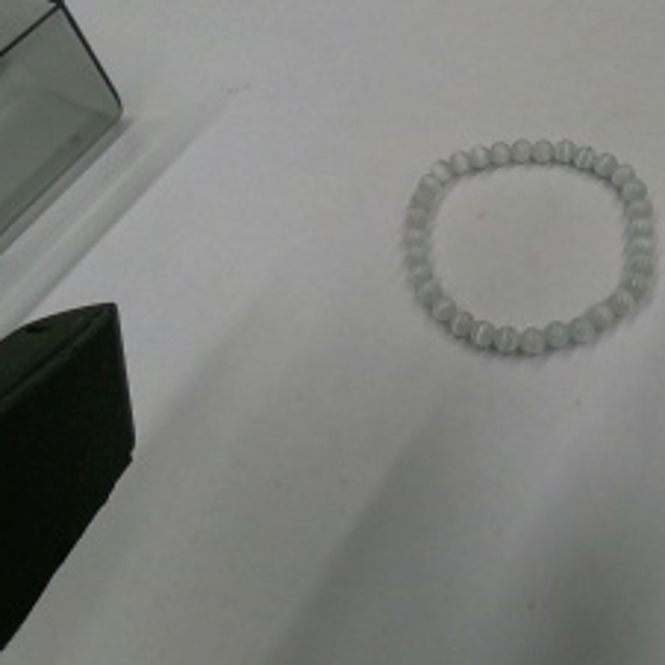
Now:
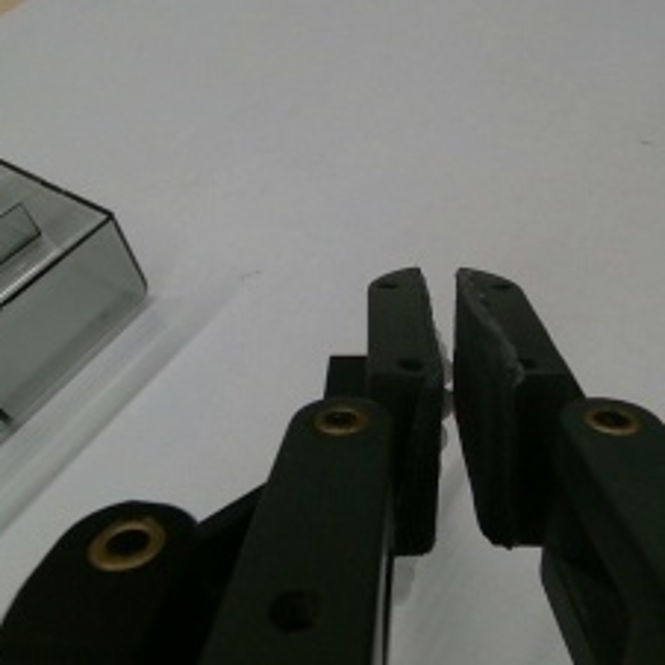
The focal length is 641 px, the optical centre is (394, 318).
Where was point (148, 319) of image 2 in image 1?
[127, 142]
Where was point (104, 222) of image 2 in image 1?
[52, 11]
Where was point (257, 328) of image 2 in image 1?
[247, 144]
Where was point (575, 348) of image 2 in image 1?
[618, 146]
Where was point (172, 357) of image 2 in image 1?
[153, 180]
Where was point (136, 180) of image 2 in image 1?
out of view
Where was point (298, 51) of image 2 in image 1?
out of view
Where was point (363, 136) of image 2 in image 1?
out of view
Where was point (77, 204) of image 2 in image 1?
out of view
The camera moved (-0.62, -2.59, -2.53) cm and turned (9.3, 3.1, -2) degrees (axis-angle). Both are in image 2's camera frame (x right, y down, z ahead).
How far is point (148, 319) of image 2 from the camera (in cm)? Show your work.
Match in image 1: (127, 142)
Lens distortion: small
With the camera's turn undone = (127, 142) rotated by (-9.3, -3.1, 2) degrees = (99, 238)
Parallax in y = 238 − 319 = -81 px
Pixels from centre = 238 − 318 = -80 px
Depth = (focal length × move down − pixels from centre × move ahead) ÷ parallax = (641 × (-2.59) − (-80) × (-2.53)) ÷ (-81) = (-1660.19 − 202.4) ÷ (-81) = -1862.59 ÷ (-81) = 23.0 cm
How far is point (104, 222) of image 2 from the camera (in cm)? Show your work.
Match in image 1: (52, 11)
Lens distortion: small
With the camera's turn undone = (52, 11) rotated by (-9.3, -3.1, 2) degrees = (38, 112)
Parallax in y = 112 − 222 = -110 px
Pixels from centre = 112 − 318 = -206 px
Depth = (focal length × move down − pixels from centre × move ahead) ÷ parallax = (641 × (-2.59) − (-206) × (-2.53)) ÷ (-110) = (-1660.19 − 521.18) ÷ (-110) = -2181.37 ÷ (-110) = 19.8 cm
